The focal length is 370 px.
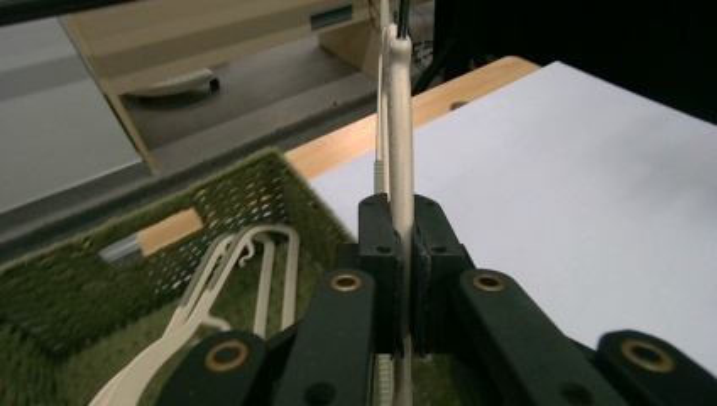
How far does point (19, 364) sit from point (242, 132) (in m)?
1.408

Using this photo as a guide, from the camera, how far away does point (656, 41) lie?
3.042 ft

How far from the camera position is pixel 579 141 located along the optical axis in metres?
0.554

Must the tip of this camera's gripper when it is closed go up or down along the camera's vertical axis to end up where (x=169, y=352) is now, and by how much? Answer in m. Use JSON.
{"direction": "down", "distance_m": 0.097}

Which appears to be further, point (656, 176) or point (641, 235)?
point (656, 176)

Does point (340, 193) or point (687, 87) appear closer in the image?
point (340, 193)

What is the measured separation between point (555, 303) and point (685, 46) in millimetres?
913

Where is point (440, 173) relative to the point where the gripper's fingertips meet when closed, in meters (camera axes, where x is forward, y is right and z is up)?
(0.394, 0.103, 0.048)

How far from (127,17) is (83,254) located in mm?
1157

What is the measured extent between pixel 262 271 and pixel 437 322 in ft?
1.064

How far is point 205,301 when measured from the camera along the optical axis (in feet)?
0.989

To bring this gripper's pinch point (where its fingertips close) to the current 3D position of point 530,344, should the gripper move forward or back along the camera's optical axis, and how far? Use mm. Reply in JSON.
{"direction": "back", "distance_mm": 57}

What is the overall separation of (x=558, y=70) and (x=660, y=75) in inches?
18.34

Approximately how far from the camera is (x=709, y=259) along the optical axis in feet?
1.322

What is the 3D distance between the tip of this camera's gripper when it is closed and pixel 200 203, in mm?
268

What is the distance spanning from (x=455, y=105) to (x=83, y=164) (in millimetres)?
1268

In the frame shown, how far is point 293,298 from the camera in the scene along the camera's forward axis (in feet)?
1.200

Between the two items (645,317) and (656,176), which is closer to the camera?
(645,317)

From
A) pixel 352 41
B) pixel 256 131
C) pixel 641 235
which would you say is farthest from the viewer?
pixel 352 41

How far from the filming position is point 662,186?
1.585ft

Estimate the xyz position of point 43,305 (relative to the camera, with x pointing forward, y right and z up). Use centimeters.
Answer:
(29.7, -25.8, -8.3)

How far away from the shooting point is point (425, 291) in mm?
82

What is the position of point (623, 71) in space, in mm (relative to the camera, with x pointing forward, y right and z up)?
(1028, 747, 371)

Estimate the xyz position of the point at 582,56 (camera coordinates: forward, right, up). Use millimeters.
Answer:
(1128, 693, 454)

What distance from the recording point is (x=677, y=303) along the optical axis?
36.7cm

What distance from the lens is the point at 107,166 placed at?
1.303 m

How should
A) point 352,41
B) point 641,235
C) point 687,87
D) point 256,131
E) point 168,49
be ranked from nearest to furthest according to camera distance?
point 641,235
point 687,87
point 168,49
point 256,131
point 352,41
